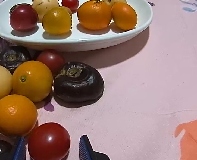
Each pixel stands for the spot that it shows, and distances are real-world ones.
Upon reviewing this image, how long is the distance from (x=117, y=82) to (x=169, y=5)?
313 millimetres

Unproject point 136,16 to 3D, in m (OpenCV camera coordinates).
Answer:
(0.056, -0.086, 0.216)

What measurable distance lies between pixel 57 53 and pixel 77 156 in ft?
0.33

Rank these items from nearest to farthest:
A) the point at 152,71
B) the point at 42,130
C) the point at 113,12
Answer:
the point at 42,130
the point at 152,71
the point at 113,12

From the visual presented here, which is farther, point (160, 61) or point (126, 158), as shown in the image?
point (160, 61)

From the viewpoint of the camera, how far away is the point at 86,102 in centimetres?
15.2

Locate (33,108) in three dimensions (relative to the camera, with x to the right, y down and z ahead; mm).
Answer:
(-48, 21, 115)

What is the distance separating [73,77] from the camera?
0.15 metres

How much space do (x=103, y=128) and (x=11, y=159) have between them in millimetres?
78

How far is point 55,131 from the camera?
4.14 inches

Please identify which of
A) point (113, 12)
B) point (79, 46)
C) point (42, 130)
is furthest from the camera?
point (113, 12)

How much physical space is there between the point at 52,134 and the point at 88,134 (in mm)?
36

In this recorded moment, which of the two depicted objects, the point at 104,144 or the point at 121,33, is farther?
the point at 121,33

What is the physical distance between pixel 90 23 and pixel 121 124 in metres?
0.14

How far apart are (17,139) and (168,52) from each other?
0.684 feet

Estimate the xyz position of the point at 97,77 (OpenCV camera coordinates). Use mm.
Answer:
(-1, -2, 148)

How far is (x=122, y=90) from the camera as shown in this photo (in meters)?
0.17

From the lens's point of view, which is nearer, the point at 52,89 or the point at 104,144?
the point at 104,144

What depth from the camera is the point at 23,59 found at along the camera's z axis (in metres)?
0.17

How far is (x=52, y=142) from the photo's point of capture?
0.332ft

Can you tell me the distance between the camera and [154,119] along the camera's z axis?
141mm

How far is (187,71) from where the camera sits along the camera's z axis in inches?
7.45

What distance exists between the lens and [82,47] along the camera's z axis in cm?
16.9
